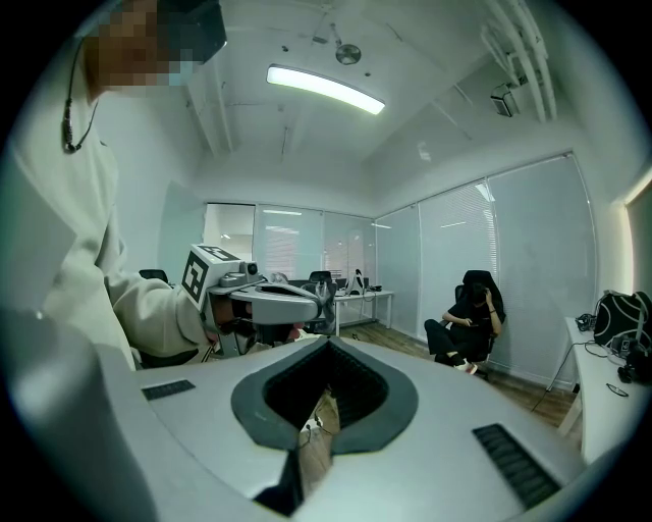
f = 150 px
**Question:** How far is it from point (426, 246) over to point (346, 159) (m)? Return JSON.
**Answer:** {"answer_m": 2.44}

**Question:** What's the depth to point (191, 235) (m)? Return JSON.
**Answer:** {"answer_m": 2.00}

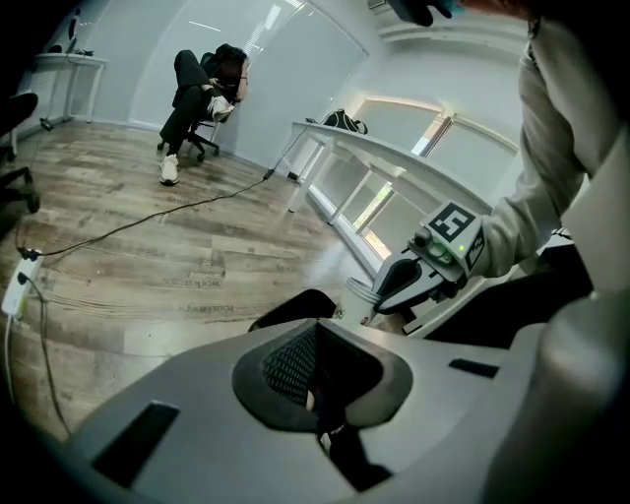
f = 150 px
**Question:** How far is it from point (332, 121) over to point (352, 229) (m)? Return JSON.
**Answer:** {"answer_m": 1.19}

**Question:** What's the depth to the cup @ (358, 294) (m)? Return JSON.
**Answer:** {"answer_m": 0.21}

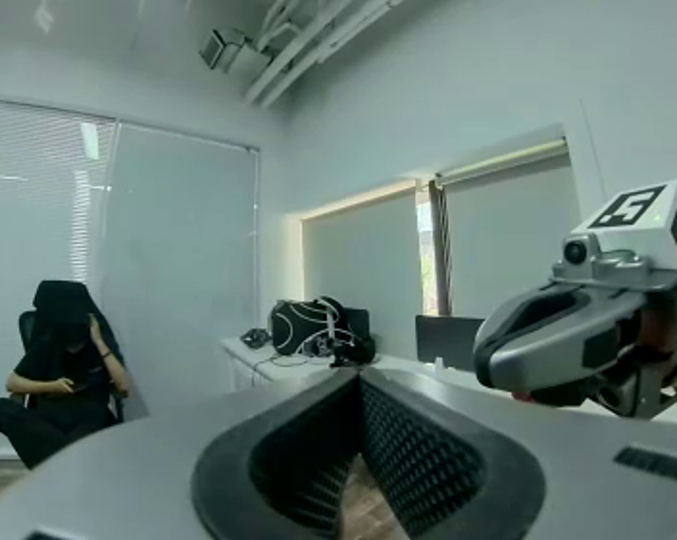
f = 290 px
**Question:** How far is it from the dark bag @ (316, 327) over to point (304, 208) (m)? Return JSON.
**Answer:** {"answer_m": 1.02}

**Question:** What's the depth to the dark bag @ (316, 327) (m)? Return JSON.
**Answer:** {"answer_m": 1.76}

